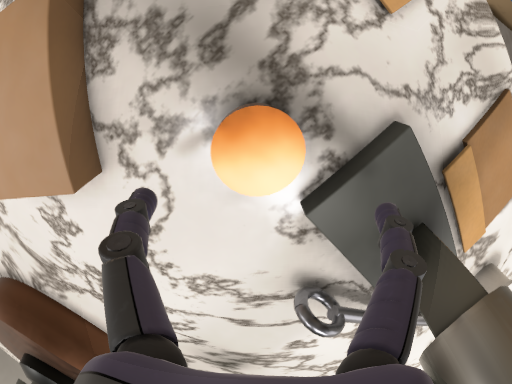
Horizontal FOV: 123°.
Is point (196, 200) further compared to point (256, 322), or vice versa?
point (256, 322)

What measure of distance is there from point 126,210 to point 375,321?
0.380ft

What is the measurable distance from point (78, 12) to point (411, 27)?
0.967ft

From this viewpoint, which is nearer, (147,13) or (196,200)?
(147,13)

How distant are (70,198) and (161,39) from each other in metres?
0.19

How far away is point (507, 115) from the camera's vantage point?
6.76 inches

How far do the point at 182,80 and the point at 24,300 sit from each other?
1.483 feet

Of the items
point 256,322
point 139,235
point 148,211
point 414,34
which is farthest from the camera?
point 256,322

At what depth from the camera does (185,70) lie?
0.17m

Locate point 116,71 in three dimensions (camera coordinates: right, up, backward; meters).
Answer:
(-0.117, 0.101, -0.159)

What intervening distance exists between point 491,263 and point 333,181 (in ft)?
1.51

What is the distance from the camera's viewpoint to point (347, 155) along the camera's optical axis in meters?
0.20

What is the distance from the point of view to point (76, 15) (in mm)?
121

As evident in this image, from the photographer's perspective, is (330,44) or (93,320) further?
(93,320)

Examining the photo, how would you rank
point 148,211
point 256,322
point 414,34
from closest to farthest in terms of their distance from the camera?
point 148,211, point 414,34, point 256,322

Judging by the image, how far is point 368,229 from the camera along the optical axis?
207 millimetres

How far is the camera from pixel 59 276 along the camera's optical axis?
0.852 feet

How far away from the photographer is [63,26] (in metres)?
0.11

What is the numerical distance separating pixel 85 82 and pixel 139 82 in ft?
0.18

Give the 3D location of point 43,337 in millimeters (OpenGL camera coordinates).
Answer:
(-348, -238, -227)

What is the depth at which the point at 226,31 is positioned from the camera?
154 millimetres

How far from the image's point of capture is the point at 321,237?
24.0 centimetres

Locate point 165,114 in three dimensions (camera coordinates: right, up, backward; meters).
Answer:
(-0.074, 0.063, -0.179)
